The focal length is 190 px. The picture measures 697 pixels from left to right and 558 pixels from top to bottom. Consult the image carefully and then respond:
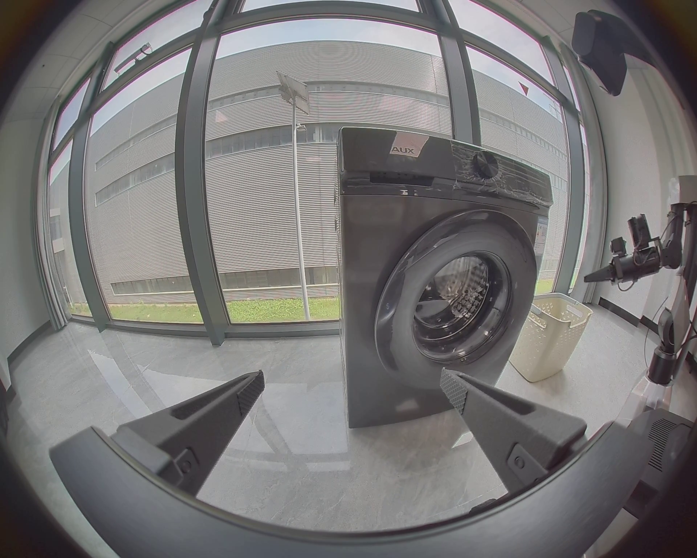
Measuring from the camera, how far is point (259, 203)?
2.931 ft

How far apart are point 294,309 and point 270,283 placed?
0.212m

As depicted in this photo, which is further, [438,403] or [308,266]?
[308,266]

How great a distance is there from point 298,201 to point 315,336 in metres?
0.765

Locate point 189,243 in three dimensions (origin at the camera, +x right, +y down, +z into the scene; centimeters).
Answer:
(-78.5, -17.6, 76.1)

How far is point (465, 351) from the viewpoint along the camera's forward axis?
1.559 feet

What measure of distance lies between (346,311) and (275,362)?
70.3 cm

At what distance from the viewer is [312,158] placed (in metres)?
0.840

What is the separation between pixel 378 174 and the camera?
11.50 inches

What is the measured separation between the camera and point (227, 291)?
103.2cm

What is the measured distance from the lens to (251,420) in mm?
562

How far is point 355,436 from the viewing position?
0.526 meters

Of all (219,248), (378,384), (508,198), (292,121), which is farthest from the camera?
(219,248)

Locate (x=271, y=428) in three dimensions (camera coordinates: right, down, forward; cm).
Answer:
(-27.2, 53.9, 54.2)

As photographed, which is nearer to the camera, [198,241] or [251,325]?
[198,241]

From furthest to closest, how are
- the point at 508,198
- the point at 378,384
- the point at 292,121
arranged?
1. the point at 292,121
2. the point at 378,384
3. the point at 508,198

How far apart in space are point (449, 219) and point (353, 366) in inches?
15.36

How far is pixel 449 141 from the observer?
28.8cm

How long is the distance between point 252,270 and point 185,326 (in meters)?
0.703

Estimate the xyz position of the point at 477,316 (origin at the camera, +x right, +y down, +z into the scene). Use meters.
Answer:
(0.398, 0.116, 0.503)

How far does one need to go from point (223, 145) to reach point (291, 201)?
50.6 cm

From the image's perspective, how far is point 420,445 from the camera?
1.549 ft

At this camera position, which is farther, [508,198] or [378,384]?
[378,384]
